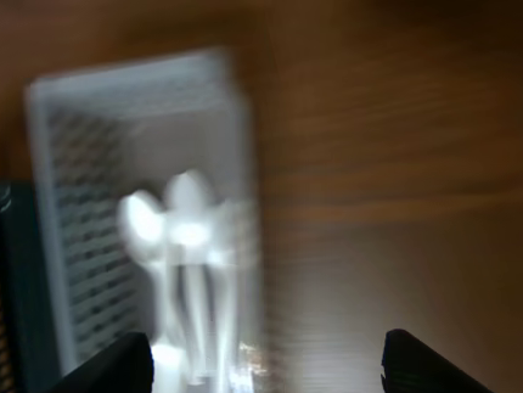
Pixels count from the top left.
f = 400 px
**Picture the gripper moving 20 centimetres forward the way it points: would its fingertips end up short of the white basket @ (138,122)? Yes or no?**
yes

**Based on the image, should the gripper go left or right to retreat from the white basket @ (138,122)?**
right

